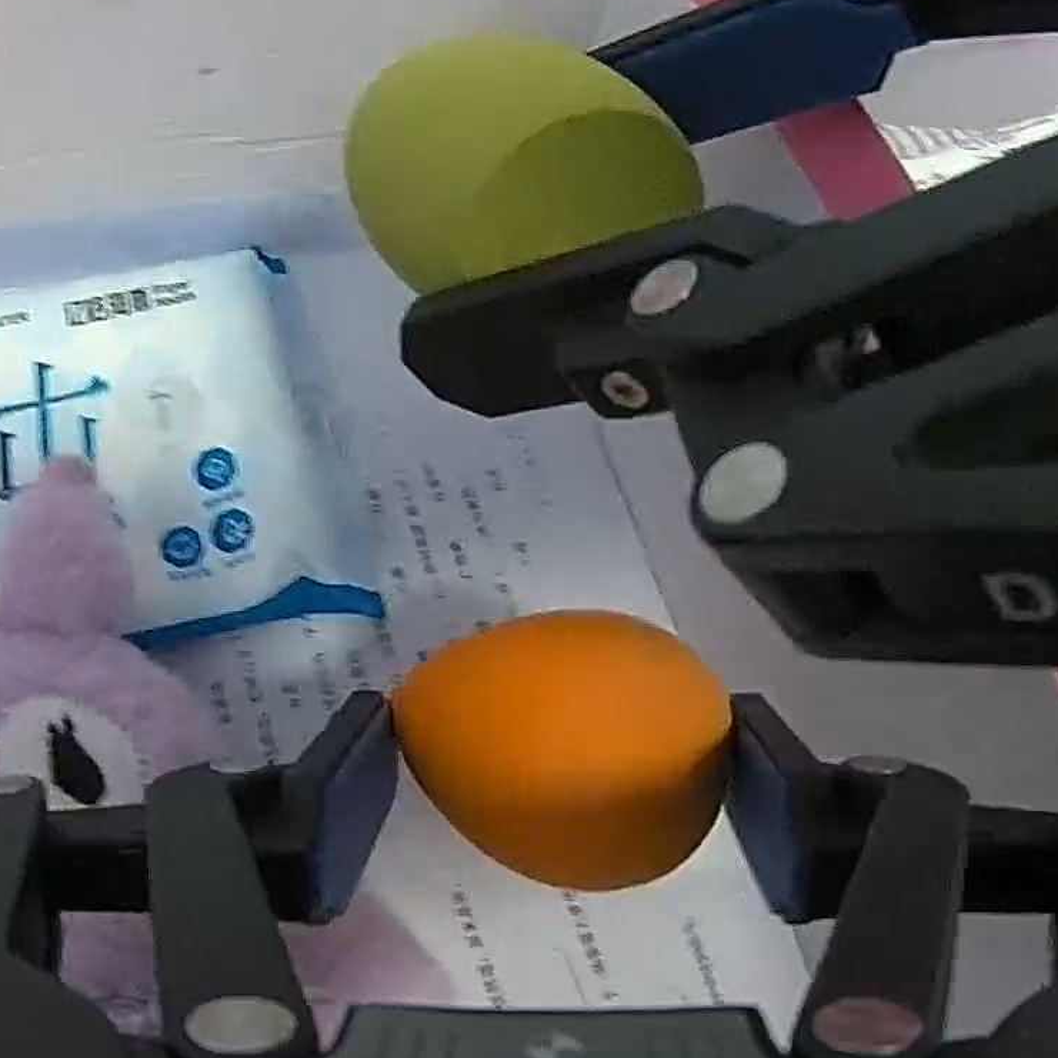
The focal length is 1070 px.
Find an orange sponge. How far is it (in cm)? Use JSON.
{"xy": [567, 766], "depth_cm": 13.0}
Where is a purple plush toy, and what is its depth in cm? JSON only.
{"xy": [57, 688], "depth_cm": 14.3}
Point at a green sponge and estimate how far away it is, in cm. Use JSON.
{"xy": [521, 159], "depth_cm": 11.8}
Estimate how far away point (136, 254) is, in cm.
20.6
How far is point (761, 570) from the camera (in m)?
0.076
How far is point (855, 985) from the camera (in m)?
0.066
